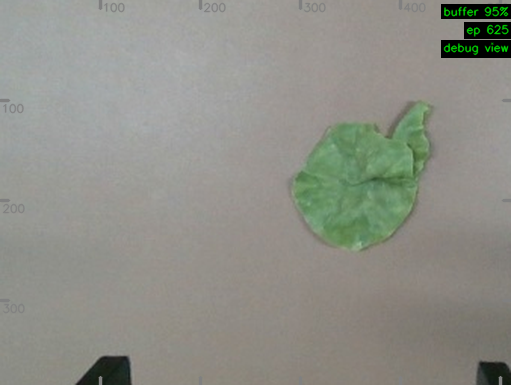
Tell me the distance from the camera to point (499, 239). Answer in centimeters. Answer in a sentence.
That's 51.5 cm.
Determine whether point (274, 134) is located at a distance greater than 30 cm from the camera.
Yes
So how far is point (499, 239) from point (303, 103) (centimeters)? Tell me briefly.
approx 21.9 cm
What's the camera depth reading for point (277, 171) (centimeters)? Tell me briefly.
Somewhere near 53.4 cm.
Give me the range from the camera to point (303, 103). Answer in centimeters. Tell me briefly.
Roughly 52.8 cm from the viewpoint.
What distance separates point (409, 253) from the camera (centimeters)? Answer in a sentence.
It's about 52.5 cm away.
